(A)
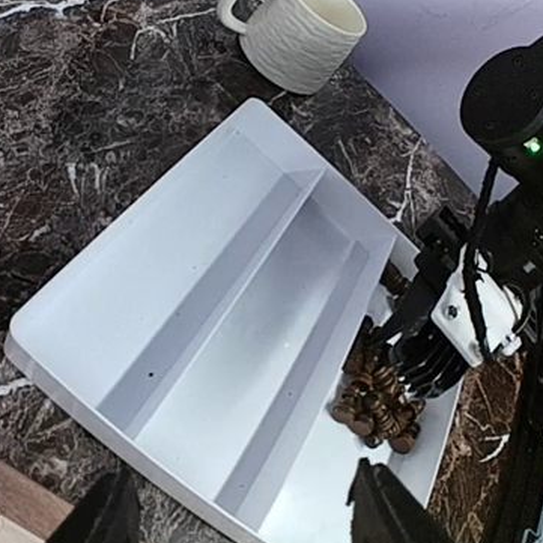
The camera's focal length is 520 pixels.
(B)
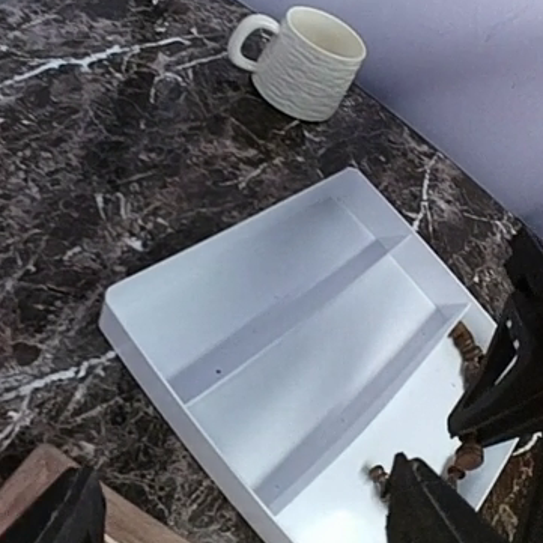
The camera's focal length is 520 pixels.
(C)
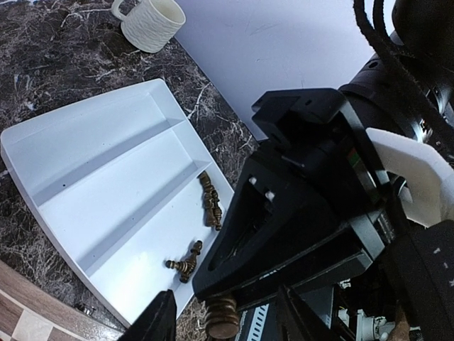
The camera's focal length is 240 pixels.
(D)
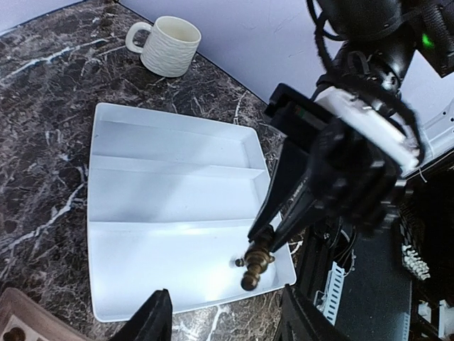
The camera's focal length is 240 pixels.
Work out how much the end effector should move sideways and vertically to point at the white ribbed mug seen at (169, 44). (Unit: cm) That's 9.4cm left and 13.5cm up.
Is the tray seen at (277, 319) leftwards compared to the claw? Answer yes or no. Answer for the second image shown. no
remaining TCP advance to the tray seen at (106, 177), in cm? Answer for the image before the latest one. 18.5cm ahead.
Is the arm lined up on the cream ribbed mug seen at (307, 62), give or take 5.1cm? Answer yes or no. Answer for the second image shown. no
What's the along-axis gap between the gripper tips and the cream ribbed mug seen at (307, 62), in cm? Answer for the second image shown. I'd say 43.6cm.
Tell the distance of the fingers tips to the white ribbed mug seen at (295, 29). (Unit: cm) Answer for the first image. I estimate 41.1cm.
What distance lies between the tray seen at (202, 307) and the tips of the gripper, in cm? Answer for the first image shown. It's 22.8cm.
